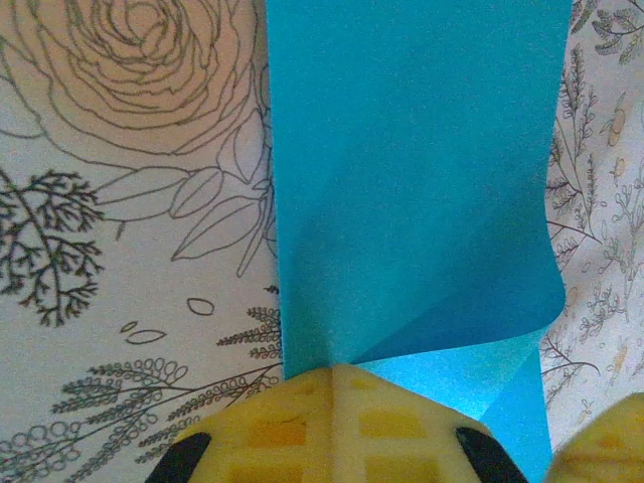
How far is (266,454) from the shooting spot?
0.059 meters

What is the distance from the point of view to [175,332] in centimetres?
7.0

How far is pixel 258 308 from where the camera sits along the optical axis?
0.078m

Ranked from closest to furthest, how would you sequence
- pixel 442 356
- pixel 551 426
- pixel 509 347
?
pixel 442 356 < pixel 509 347 < pixel 551 426

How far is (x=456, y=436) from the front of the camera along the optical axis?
0.061m

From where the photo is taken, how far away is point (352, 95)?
0.254 feet

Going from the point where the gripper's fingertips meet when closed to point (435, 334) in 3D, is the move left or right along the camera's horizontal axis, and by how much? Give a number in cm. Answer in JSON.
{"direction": "right", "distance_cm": 3.0}

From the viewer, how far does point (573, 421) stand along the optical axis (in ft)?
0.654

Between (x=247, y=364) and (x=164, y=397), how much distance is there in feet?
0.054

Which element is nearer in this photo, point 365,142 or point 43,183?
point 43,183

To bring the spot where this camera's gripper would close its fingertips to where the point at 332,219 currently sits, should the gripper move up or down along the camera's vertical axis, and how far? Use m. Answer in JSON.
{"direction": "up", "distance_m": 0.039}

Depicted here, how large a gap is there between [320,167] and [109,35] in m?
0.040

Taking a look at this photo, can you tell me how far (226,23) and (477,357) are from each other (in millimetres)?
120

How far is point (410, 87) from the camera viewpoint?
0.085 metres

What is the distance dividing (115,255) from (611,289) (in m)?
0.209

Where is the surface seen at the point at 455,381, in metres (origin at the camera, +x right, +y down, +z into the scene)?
(0.042, 0.046, 0.127)

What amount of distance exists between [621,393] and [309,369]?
0.241 metres

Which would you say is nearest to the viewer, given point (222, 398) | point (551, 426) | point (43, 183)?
point (43, 183)

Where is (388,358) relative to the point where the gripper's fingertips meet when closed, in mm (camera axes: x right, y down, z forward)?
(15, -3, 11)

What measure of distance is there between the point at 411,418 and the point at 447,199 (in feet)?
0.183

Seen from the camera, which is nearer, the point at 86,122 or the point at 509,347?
the point at 86,122

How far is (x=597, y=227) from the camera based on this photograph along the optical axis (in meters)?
0.157

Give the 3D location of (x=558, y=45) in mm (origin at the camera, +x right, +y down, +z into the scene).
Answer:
(66, -56, 110)

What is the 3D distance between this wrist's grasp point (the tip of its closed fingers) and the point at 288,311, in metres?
0.025

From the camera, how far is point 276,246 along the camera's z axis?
0.077 metres

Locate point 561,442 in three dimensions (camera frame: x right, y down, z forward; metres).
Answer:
(0.121, 0.102, 0.198)
